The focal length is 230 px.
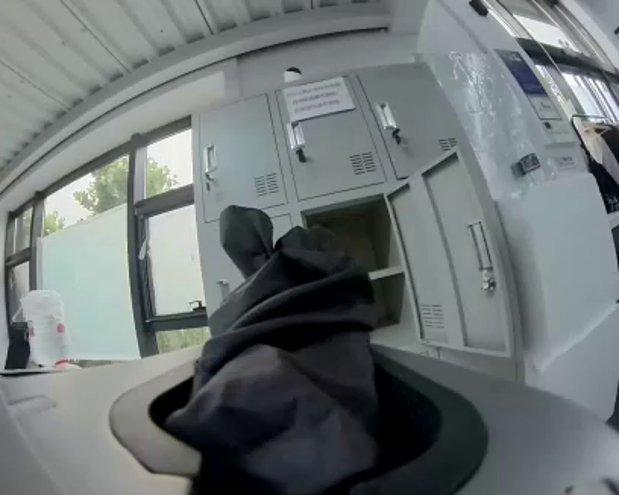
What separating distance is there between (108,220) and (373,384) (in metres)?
2.259

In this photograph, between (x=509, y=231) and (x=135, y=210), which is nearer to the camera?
(x=509, y=231)

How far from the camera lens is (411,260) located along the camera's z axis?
0.582 m

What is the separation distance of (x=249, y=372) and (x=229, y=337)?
0.058ft

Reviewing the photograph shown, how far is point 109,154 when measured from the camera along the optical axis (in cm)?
158.4

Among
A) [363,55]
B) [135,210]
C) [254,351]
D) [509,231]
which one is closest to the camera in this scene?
[254,351]

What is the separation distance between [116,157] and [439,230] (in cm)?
242.0

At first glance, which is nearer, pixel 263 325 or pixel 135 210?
pixel 263 325

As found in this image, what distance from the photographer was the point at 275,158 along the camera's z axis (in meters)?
0.655

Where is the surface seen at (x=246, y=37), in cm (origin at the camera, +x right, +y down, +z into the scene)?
(-39.1, -135.3, 110.7)

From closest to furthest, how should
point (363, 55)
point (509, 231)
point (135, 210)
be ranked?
point (509, 231) → point (363, 55) → point (135, 210)

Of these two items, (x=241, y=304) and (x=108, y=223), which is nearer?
(x=241, y=304)

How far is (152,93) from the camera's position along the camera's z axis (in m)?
1.262

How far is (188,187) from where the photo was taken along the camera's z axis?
4.597 feet

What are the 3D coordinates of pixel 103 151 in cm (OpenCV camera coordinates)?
(-190.9, -87.6, 155.9)

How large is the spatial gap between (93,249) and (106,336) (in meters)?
0.752

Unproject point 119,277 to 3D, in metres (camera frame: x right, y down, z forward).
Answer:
(-1.484, 0.255, 1.466)

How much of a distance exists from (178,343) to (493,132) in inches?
80.21

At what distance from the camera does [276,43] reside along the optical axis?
3.865 ft

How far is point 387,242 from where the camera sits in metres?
0.770

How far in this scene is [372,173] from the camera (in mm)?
627

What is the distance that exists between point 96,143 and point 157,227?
3.571ft

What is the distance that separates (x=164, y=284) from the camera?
4.676ft
